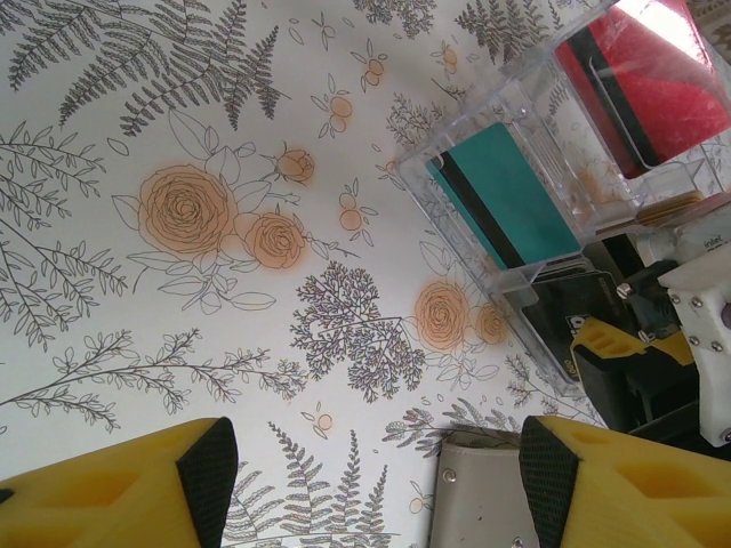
please estimate depth for the spot at 608,451
I need it in centimetres. Write numbers in words.
Seven centimetres.
How far is the spot at 530,90 beyond the spot at 208,355 as seen from the camera? I need it in centimetres. Write numbers in words.
Thirteen centimetres.
What's the distance from my viewpoint to the spot at 152,453? I need it in centimetres. Write numbers in words.
Seven centimetres.
does the spot at 146,443 sit closer to the lens than the spot at 708,453 does
Yes or no?
Yes.
Depth estimate for the spot at 256,249, please. I need it in centimetres. Write numbers in words.
Twenty-one centimetres.
I'm wondering how far the spot at 208,355 is from the spot at 256,249. I need it in centimetres. Write numbers in words.
Five centimetres.
How far does the spot at 530,90 sit from the spot at 152,453? I need it in centimetres. Write numbers in words.
Thirty-four centimetres.
